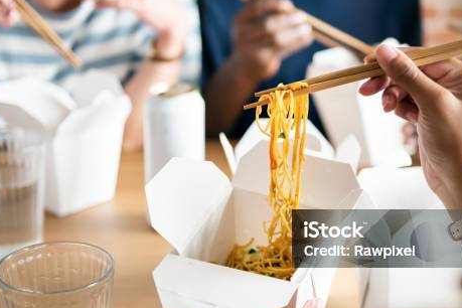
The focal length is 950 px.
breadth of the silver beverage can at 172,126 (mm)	60
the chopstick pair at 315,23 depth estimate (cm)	114.7
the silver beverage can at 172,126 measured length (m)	0.099
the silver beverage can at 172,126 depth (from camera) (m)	0.899
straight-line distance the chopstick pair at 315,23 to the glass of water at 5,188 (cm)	45.8
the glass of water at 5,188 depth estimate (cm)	86.9
